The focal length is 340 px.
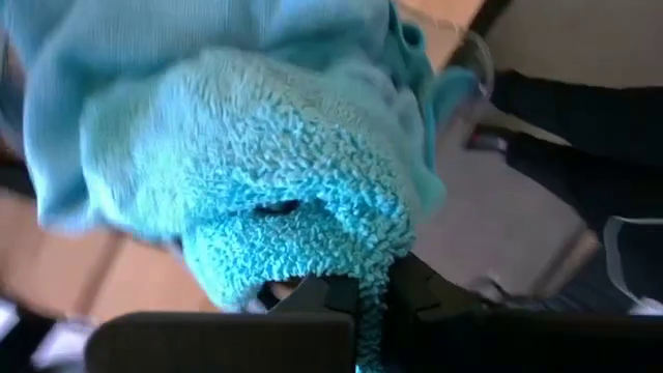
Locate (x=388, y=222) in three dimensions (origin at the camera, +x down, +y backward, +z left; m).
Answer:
(0.008, -0.081, -0.013)

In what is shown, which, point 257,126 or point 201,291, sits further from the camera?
point 201,291

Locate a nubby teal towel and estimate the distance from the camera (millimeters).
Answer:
(280, 176), 87 millimeters

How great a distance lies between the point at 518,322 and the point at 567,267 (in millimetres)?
1643

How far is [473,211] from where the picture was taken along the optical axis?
3.855 feet

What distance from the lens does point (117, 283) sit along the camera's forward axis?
1.068 ft

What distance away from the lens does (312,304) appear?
2.40 inches

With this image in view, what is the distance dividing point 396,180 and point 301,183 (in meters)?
0.024

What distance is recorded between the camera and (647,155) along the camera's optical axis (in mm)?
530

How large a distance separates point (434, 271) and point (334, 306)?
0.089 ft

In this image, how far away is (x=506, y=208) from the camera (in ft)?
3.903

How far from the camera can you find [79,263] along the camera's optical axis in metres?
0.310

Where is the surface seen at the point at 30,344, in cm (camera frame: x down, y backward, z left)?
(15.6, -33.5, 30.5)

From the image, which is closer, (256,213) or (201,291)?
(256,213)

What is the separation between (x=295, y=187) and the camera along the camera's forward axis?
85 mm

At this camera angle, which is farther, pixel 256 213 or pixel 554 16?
pixel 554 16

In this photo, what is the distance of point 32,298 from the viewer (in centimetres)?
31.5
